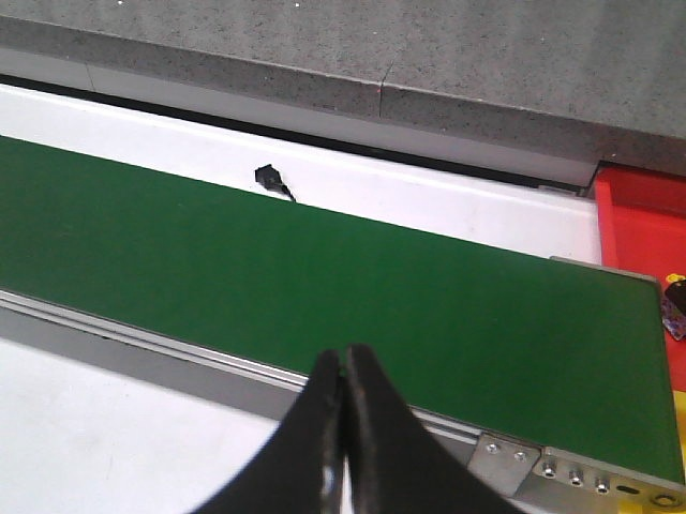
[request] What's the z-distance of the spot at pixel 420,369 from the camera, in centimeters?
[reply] ~32.6 cm
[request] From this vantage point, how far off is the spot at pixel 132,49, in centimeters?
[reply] ~58.1 cm
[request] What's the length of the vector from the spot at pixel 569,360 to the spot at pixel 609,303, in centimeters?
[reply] ~6.2 cm
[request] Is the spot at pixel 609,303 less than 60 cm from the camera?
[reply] yes
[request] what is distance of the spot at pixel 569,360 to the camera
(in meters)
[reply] ~0.335 m
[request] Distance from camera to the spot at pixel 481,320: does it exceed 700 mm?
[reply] no
